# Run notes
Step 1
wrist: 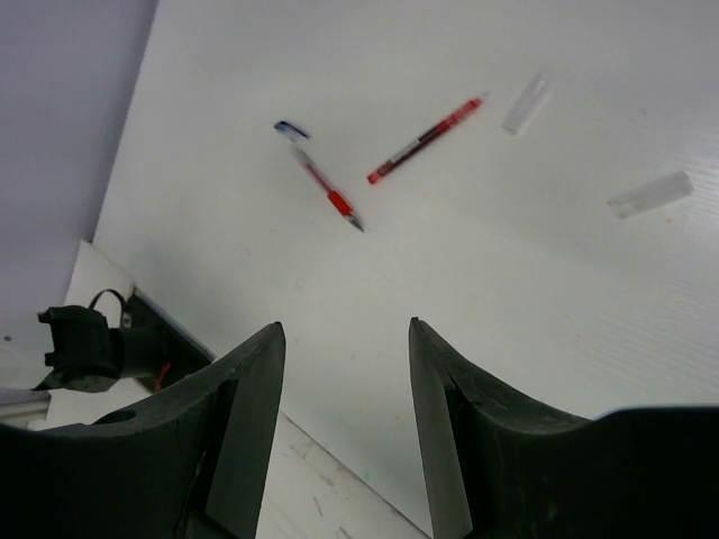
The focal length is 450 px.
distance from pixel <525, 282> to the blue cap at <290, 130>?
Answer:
My estimate is 11.3 inches.
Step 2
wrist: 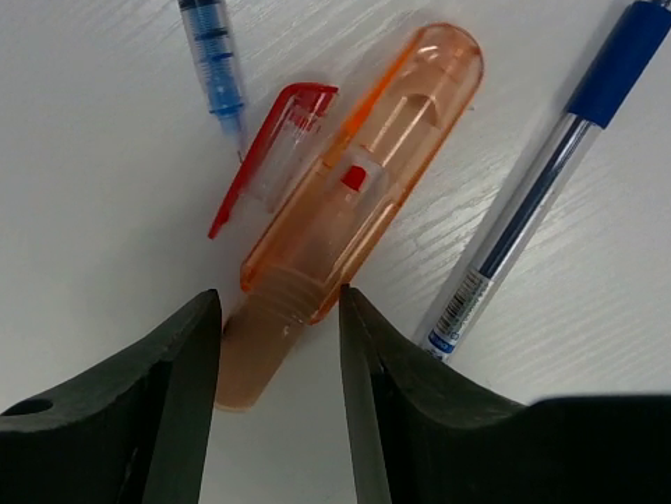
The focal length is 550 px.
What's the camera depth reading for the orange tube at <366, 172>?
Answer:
5.6 inches from the camera.
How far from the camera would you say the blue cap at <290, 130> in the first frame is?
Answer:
It's roughly 18.4 inches from the lens.
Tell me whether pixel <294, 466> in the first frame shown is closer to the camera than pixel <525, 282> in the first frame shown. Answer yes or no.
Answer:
No
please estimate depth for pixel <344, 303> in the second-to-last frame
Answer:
That's 16.4 inches.
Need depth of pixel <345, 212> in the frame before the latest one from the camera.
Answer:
Its depth is about 16.3 inches.
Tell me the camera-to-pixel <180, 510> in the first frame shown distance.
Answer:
That's 2.6 inches.
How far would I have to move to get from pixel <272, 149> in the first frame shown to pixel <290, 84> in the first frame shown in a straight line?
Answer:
About 2.8 inches, straight-line.
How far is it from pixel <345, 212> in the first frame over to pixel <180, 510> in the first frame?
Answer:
roughly 14.2 inches
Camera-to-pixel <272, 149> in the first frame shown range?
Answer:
19.0 inches or so.
